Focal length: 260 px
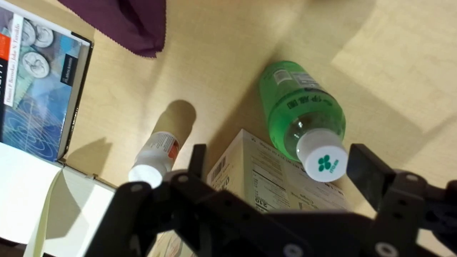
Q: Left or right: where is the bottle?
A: Right
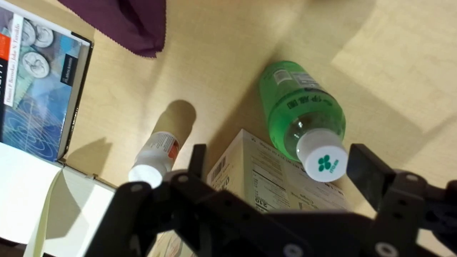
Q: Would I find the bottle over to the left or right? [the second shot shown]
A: Right
